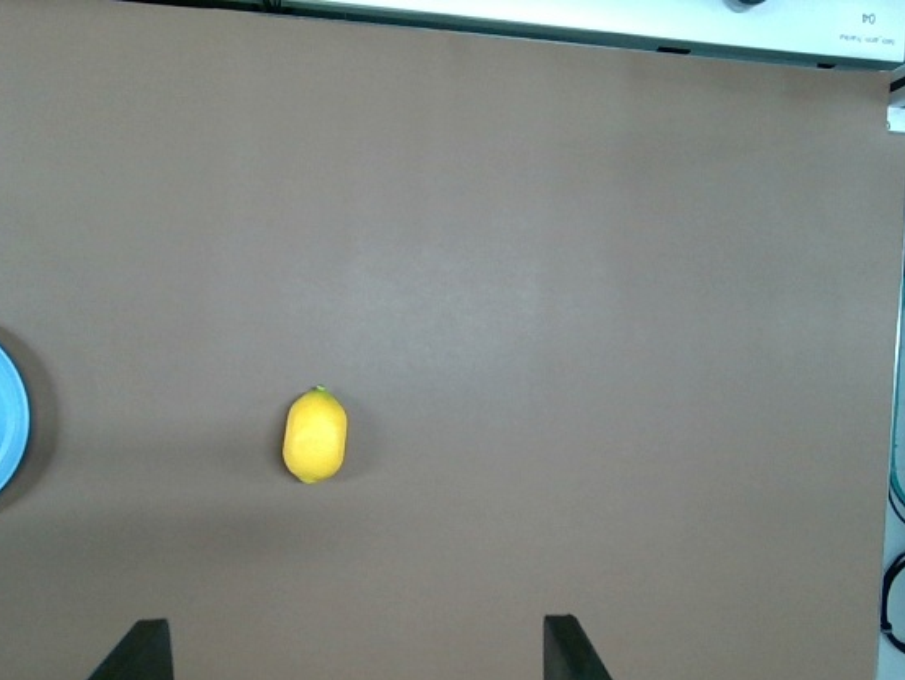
Operator: side-to-side offset of the lemon from fingertips
Use centimetres. Roughly is fine.
Robot: 6 centimeters to the left
Operator: How far must I push the gripper forward so the fingertips line up with the lemon? Use centimetres. Roughly is fine.
Robot: 42 centimeters
